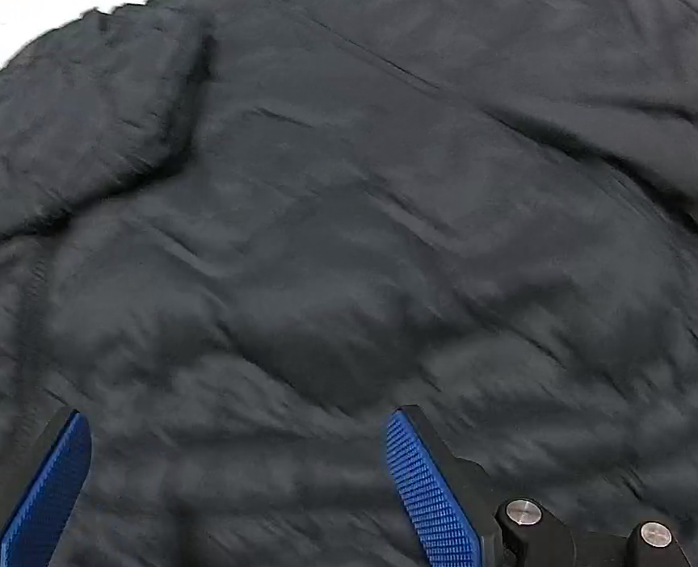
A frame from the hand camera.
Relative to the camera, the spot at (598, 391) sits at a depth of 14.2 centimeters.
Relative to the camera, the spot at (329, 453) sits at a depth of 15.4 centimeters.
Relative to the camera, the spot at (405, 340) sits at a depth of 16.2 centimeters.
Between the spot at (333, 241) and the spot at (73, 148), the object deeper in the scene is the spot at (73, 148).
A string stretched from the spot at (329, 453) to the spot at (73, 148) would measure 21.7 centimeters.
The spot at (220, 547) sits 14.4 centimeters from the camera.
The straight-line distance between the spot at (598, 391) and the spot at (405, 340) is 6.8 centimeters.
